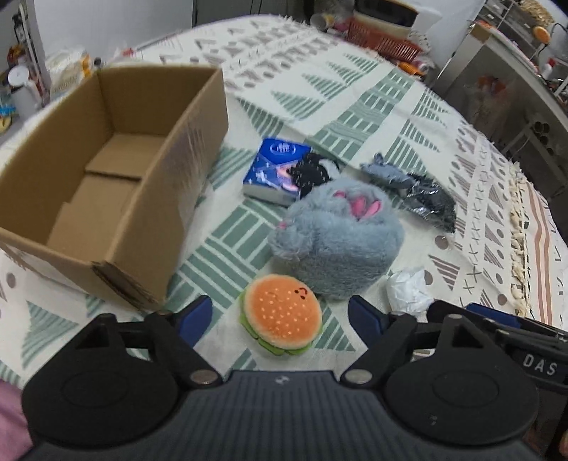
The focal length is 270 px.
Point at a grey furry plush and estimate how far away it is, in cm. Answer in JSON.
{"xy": [337, 241], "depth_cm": 17.1}
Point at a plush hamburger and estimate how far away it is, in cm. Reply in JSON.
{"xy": [282, 313], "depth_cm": 17.1}
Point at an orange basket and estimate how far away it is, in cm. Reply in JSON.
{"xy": [383, 38], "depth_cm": 45.4}
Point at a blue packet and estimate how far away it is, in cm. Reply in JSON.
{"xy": [273, 170], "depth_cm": 23.7}
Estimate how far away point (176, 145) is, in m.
0.152
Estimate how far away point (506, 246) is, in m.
0.298
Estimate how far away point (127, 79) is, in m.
0.204
